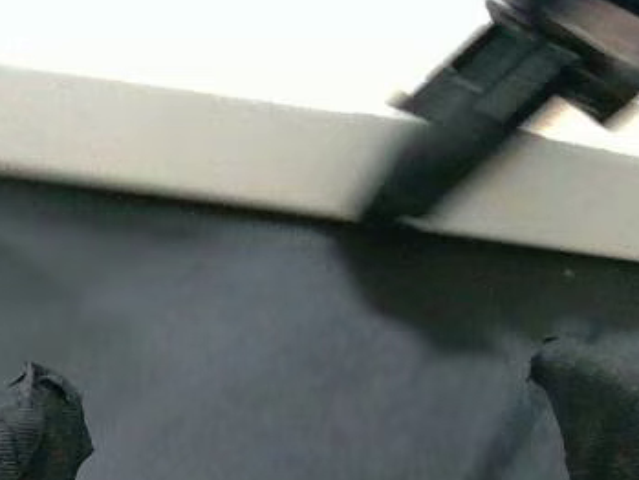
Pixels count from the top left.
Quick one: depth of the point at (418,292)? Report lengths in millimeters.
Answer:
Estimated at 241 millimeters.
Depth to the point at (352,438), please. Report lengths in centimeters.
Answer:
About 18.8 centimeters.
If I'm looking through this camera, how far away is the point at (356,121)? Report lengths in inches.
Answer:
About 9.1 inches.
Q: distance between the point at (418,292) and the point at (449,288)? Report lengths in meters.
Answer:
I get 0.012 meters.
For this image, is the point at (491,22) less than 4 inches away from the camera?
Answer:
no
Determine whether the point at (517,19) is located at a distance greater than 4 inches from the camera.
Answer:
yes
